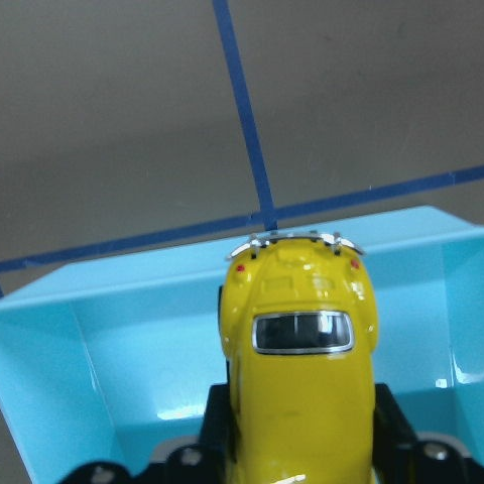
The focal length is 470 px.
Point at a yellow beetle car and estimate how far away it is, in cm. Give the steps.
Location: (298, 322)
Opposite edges: (226, 358), (370, 358)
Size in the image = 370 - 226 = 144 px
Real size ≈ 4.1 cm
Distance from the camera = focal length · real size / size in the image = 470 · 4.1 / 144 = 13.4 cm
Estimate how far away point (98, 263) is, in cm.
36.2
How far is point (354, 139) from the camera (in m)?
0.338
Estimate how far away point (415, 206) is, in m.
0.349
